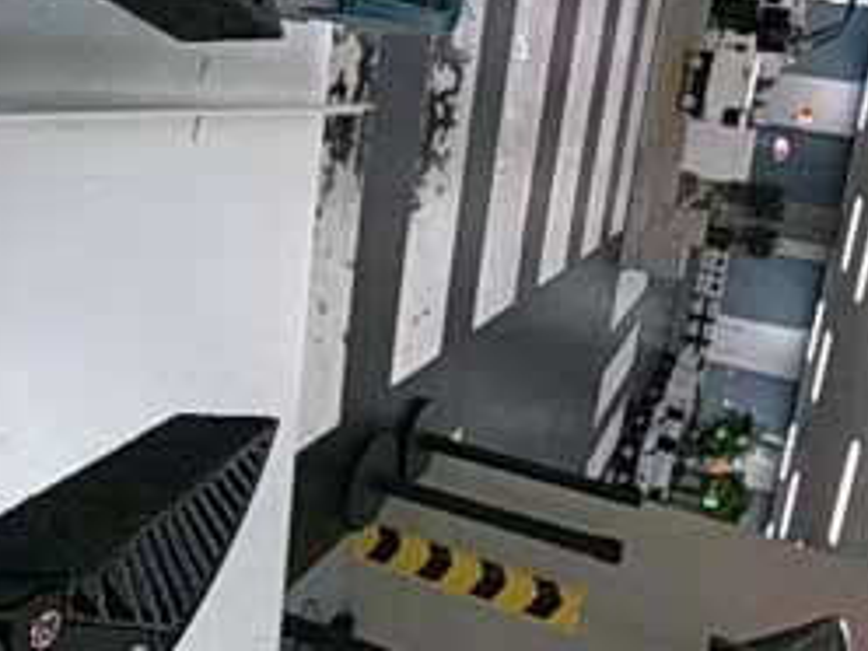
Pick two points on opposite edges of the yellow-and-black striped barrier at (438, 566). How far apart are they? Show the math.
Actual size ≈ 78.1 cm
Opposite edges: (355, 540), (578, 612)
Size in pixels = √((578 − 355)² + (612 − 540)²) = 234 px
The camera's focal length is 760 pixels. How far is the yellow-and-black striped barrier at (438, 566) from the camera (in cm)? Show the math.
Depth = focal length × actual size ÷ size in pixels = 760 × 78.1 ÷ 234 = 253.7 cm
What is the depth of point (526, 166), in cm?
358.9
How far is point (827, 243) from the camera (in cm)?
1205.9
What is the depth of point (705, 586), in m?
2.578
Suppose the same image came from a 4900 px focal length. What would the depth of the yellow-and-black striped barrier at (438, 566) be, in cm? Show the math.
Depth = focal length × actual size ÷ size in pixels = 4900 × 78.1 ÷ 234 = 1635.4 cm
